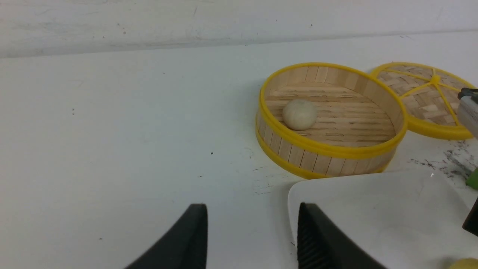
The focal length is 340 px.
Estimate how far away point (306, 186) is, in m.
0.449
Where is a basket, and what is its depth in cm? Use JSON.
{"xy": [321, 160], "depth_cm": 45.6}
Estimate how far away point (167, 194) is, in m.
0.450
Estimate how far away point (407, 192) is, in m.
0.470
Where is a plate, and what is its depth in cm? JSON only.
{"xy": [373, 202], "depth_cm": 45.6}
